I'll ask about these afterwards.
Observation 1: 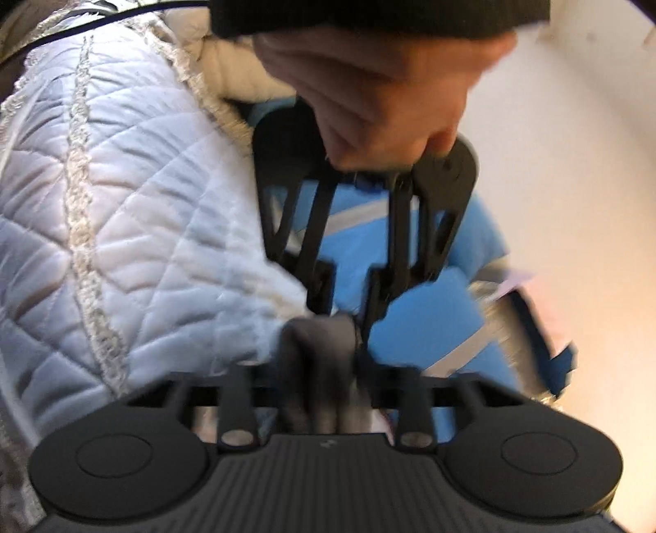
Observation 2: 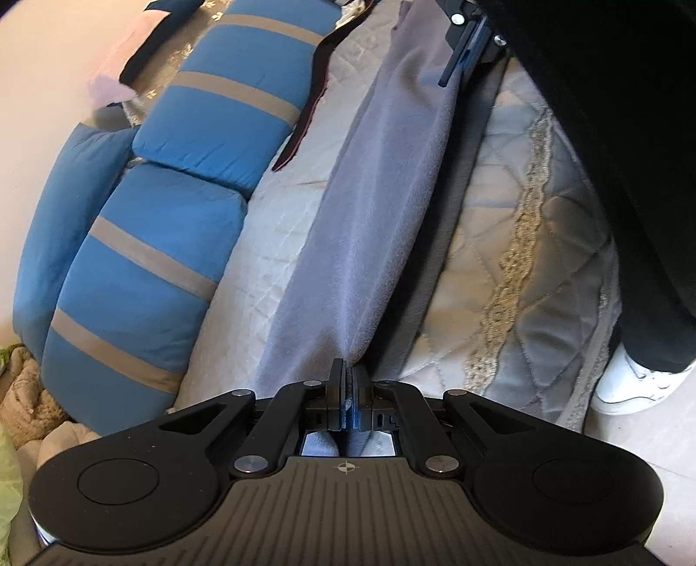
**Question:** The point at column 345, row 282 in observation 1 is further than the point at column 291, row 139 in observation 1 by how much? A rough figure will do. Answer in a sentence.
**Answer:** It's 20 inches farther away.

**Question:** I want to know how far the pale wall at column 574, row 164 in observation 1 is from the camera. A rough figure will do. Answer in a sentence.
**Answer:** I'd say 35 inches.

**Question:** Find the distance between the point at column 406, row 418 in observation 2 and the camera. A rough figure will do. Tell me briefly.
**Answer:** 3 inches.

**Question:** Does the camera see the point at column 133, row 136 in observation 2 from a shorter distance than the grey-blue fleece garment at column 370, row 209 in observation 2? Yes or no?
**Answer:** no

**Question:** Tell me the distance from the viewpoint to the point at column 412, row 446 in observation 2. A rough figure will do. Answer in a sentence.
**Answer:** It's 3 inches away.

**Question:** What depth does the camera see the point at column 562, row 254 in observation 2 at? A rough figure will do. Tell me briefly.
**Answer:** Around 6 inches.

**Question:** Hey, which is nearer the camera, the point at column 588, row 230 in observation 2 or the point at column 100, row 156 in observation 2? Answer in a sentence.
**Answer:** The nearer one is the point at column 588, row 230 in observation 2.

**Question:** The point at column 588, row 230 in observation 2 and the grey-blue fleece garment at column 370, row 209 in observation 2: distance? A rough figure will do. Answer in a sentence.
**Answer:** It comes to 5 inches.

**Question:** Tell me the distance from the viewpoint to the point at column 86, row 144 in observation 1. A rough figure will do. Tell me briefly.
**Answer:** Looks like 5 inches.

